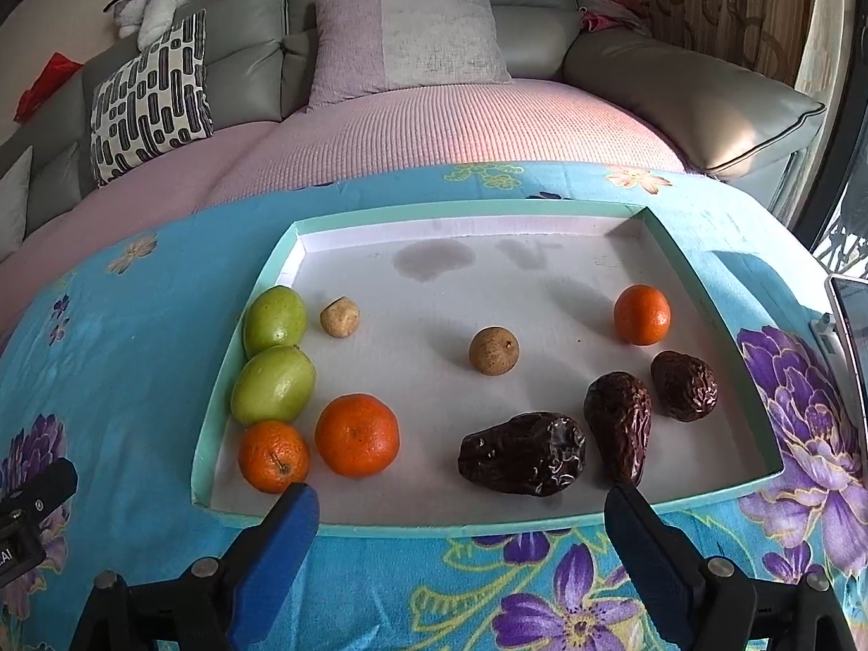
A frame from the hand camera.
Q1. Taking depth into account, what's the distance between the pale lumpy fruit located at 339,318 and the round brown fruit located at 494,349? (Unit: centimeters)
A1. 9.3

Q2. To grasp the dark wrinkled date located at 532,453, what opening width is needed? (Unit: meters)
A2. 0.034

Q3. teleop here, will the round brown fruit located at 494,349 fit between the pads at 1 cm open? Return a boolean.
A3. false

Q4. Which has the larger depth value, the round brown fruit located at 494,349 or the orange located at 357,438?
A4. round brown fruit

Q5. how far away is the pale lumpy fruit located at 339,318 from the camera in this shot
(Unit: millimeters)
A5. 218

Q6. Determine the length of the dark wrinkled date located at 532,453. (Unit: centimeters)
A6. 5.5

